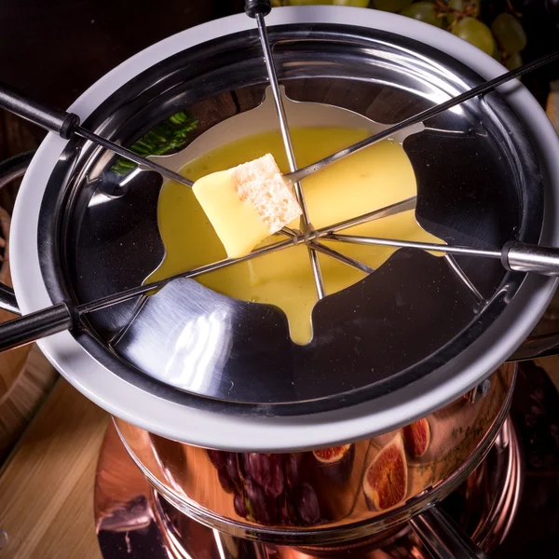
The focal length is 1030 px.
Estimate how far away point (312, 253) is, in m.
0.342
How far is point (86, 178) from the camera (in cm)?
36.3
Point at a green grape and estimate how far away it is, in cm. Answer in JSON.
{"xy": [509, 33], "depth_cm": 49.4}
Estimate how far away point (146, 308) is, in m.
0.333
